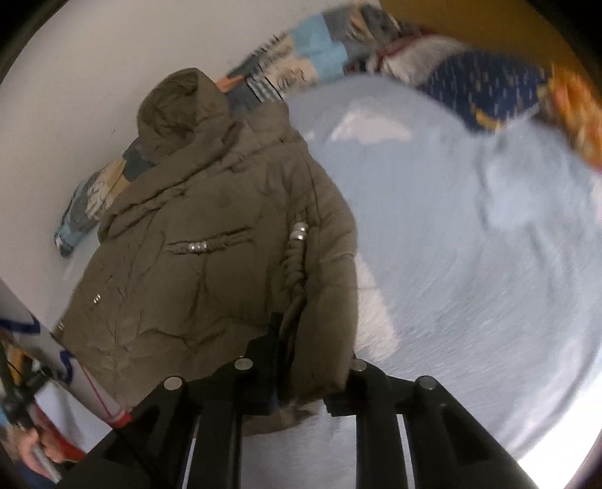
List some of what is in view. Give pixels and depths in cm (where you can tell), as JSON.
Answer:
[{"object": "jacket", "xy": [211, 256], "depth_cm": 20.4}, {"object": "dark blue dotted cloth", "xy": [485, 90]}]

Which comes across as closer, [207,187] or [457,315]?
[457,315]

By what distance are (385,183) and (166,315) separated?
25.3 cm

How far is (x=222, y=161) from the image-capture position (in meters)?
0.31

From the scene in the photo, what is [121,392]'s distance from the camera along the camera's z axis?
0.496 feet

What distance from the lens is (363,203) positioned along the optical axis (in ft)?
0.71

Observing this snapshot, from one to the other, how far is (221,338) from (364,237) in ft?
0.46

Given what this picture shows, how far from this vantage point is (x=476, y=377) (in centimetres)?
10.3

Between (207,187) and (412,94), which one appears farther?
(412,94)

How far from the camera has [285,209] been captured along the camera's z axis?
0.21 meters

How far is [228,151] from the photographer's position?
0.32 m

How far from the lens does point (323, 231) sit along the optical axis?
0.16m

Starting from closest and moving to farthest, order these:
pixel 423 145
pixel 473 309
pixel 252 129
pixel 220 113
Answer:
pixel 473 309 < pixel 423 145 < pixel 252 129 < pixel 220 113

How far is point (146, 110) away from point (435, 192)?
698mm

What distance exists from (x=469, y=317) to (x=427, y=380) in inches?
3.65

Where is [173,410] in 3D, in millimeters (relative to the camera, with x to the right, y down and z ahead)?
(-38, 46, 52)

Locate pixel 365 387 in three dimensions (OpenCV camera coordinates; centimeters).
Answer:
(2.3, 4.3, 6.7)

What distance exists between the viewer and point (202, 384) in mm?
67
